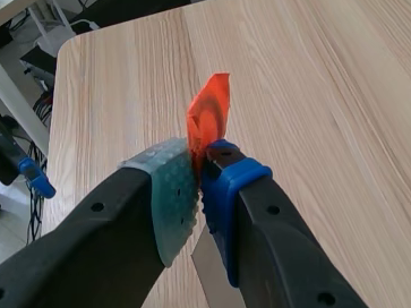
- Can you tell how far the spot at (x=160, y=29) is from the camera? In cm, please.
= 68.0
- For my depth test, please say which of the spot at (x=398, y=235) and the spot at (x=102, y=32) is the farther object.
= spot at (x=102, y=32)
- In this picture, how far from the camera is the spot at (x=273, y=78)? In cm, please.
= 56.2
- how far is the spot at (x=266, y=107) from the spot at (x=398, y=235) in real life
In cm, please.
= 21.6
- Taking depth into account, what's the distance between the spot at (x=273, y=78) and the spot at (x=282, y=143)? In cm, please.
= 10.8
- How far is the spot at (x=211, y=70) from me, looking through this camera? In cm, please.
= 59.6
